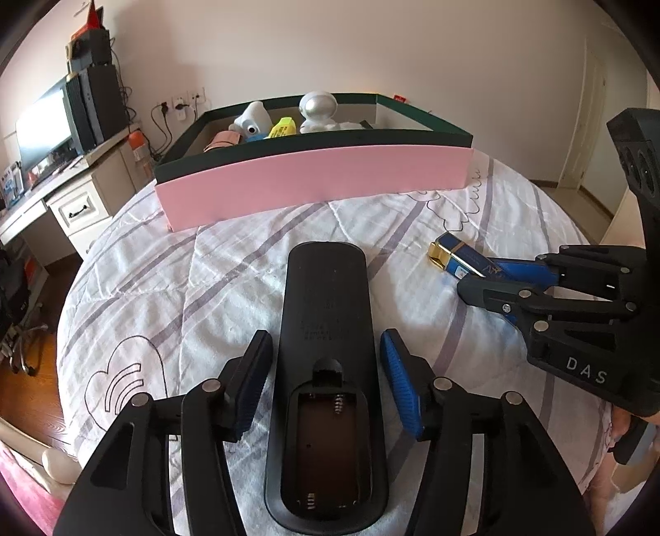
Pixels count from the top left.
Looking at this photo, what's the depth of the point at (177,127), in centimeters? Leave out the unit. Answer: 94.5
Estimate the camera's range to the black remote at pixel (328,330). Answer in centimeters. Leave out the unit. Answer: 10.6
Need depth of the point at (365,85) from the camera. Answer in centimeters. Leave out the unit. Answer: 104.5
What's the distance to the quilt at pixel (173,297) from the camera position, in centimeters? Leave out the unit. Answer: 13.2
